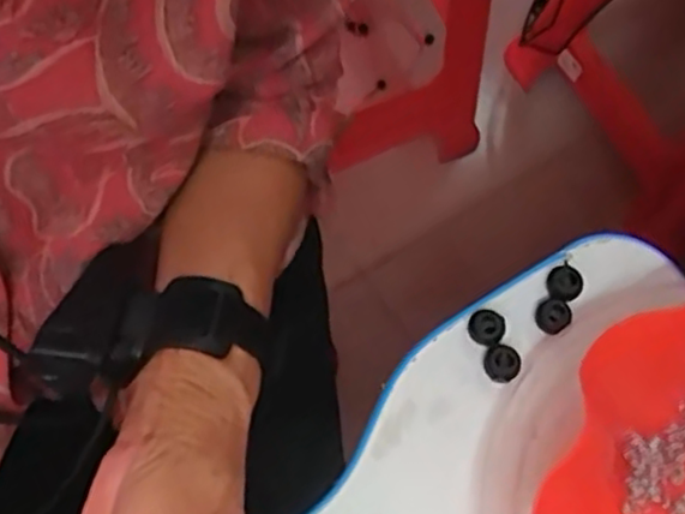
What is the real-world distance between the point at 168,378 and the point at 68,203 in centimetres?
9.7

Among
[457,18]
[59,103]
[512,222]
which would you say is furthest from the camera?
[512,222]

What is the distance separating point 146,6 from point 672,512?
0.312 metres

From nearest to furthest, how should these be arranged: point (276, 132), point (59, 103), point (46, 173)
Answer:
point (59, 103)
point (46, 173)
point (276, 132)

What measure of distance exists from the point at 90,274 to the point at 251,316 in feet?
0.262

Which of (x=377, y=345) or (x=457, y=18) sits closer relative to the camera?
(x=457, y=18)

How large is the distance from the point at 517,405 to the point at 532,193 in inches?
34.40

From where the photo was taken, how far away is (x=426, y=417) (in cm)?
38.6

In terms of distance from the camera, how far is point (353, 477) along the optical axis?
1.240 ft

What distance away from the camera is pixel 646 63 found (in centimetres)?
133.6

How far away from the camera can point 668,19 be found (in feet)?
4.298

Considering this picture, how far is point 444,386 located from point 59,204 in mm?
201

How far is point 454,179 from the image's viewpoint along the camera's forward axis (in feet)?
4.277

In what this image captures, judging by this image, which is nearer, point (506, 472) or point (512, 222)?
point (506, 472)

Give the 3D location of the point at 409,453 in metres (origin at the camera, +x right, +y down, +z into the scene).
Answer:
(0.032, 0.093, 0.382)

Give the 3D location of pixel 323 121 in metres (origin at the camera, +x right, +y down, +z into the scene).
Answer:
(-0.010, -0.067, 0.401)

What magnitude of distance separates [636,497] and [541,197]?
2.891 feet

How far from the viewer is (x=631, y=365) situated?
1.120ft

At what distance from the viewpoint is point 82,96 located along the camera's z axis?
11.13 inches

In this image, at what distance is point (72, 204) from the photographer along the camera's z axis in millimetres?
367

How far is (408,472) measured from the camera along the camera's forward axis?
0.379 metres

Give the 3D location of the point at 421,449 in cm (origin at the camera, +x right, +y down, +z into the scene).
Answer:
(3.8, 9.1, 38.2)

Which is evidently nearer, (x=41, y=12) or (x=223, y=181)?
(x=41, y=12)
